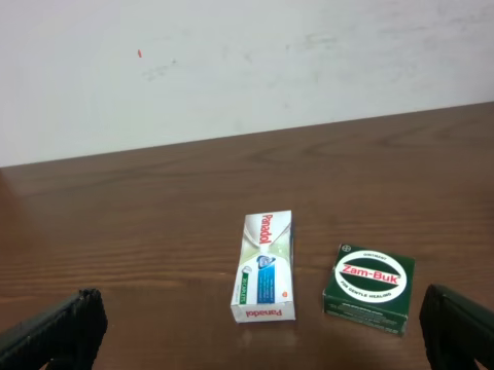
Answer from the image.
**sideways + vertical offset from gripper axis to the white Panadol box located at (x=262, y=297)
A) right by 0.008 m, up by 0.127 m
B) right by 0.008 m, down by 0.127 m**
B) right by 0.008 m, down by 0.127 m

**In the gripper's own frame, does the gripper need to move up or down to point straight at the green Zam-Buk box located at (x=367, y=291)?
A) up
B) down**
B) down

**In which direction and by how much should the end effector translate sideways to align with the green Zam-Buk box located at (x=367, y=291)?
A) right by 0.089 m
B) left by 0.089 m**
A) right by 0.089 m

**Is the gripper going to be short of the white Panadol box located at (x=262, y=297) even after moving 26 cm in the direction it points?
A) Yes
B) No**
B) No

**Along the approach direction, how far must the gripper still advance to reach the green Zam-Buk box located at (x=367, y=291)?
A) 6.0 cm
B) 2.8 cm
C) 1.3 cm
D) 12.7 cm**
D) 12.7 cm

